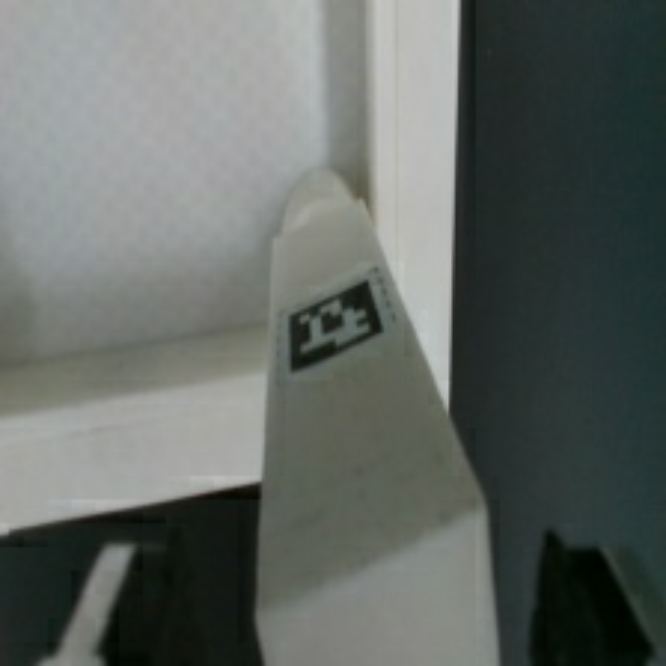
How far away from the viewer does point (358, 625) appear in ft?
0.211

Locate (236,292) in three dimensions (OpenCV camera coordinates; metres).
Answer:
(-0.042, -0.008, 0.194)

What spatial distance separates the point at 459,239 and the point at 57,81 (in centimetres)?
15.8

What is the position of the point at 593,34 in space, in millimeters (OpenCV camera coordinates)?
(101, -65, 186)

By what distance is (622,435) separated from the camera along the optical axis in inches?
9.10

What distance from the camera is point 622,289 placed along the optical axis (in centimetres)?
21.3

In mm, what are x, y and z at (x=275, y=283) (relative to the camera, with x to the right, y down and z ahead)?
(-17, -7, 130)

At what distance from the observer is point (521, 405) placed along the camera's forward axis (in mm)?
222

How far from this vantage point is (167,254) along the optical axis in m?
0.188

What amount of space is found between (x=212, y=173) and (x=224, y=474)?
66 mm

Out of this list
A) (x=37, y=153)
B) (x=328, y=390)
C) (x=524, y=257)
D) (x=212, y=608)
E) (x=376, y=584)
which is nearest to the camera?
(x=376, y=584)

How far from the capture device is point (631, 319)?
0.712ft

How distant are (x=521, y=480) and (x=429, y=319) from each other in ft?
0.290

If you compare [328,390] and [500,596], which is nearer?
[328,390]

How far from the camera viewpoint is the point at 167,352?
191 millimetres

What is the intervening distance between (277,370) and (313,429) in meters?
0.020

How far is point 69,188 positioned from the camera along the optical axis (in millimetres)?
179

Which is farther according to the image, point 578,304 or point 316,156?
point 578,304

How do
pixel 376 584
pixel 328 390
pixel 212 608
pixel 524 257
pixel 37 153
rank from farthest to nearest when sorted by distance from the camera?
pixel 212 608
pixel 524 257
pixel 37 153
pixel 328 390
pixel 376 584

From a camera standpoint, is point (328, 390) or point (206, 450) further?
point (206, 450)

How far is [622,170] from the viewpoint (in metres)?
0.200

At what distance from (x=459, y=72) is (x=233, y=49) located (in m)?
0.087

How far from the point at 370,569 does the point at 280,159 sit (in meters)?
0.136
